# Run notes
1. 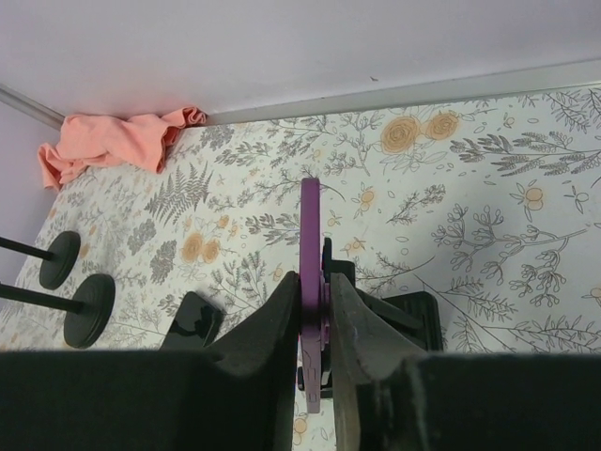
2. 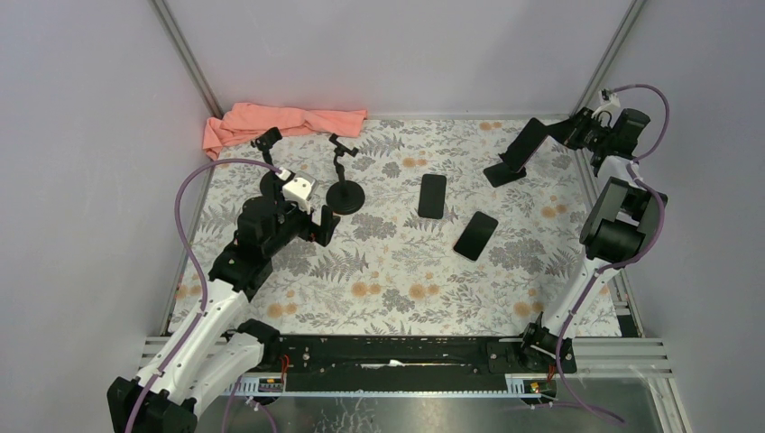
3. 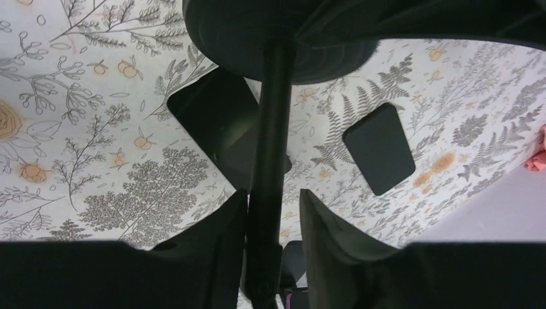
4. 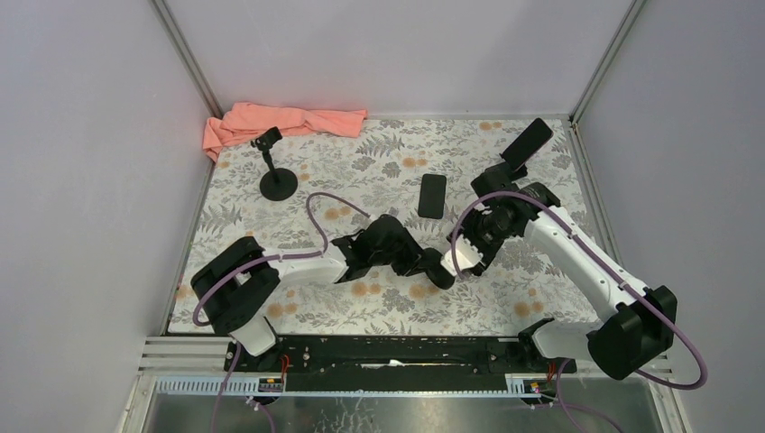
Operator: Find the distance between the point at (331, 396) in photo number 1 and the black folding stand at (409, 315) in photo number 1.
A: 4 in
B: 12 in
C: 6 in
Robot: A: 4 in
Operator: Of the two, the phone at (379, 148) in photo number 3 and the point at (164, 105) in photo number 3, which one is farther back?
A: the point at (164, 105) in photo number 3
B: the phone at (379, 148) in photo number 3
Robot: B: the phone at (379, 148) in photo number 3
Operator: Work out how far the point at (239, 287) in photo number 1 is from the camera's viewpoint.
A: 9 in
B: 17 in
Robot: B: 17 in
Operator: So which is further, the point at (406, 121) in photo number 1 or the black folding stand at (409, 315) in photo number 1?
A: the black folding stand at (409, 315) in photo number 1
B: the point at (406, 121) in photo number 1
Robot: B: the point at (406, 121) in photo number 1
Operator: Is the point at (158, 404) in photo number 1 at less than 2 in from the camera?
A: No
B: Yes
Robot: B: Yes
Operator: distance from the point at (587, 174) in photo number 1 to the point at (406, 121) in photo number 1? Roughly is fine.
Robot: 6 in
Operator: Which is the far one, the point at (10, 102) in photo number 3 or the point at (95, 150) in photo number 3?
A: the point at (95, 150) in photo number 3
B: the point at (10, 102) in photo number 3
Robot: A: the point at (95, 150) in photo number 3
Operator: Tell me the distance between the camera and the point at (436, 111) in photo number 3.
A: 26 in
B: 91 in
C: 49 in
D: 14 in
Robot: D: 14 in
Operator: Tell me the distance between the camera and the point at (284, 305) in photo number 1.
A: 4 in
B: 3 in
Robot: A: 4 in
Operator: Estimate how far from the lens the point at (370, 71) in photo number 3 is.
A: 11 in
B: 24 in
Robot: A: 11 in
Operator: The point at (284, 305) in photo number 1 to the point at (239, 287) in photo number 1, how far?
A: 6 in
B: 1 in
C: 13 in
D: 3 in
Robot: C: 13 in
